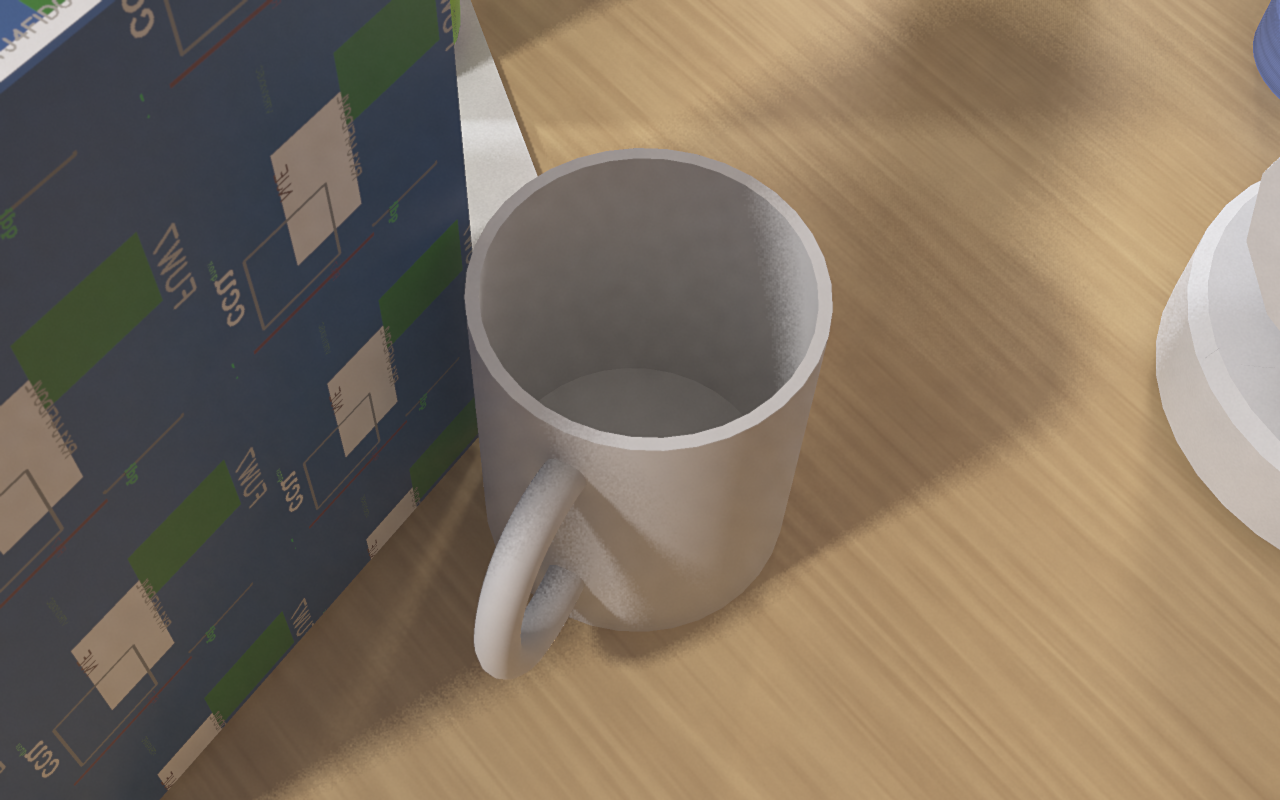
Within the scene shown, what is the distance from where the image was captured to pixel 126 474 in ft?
0.935

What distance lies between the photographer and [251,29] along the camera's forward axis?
24.8cm

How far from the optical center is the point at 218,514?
0.323 metres

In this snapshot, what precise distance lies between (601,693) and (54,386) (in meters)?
0.179

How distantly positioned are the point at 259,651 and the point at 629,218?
0.440ft

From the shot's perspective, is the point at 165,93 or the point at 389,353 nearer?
the point at 165,93

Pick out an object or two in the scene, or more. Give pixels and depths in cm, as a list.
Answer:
- mug (636,349): 42.9 cm

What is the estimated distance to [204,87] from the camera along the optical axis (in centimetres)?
24.6

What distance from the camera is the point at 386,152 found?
304mm

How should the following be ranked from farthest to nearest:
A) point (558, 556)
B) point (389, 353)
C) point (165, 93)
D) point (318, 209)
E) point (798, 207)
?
point (798, 207) > point (558, 556) > point (389, 353) > point (318, 209) > point (165, 93)

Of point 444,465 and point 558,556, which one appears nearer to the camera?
point 558,556

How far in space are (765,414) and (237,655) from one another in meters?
0.136

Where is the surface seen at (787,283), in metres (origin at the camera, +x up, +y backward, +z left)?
(0.027, -0.368, -0.034)

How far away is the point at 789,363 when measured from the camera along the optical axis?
384 millimetres

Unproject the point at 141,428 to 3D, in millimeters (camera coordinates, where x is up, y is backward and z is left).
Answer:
(-5, -281, 88)

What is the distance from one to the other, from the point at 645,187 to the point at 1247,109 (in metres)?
0.232

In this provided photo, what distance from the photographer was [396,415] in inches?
14.66

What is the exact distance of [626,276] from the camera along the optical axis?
400 mm
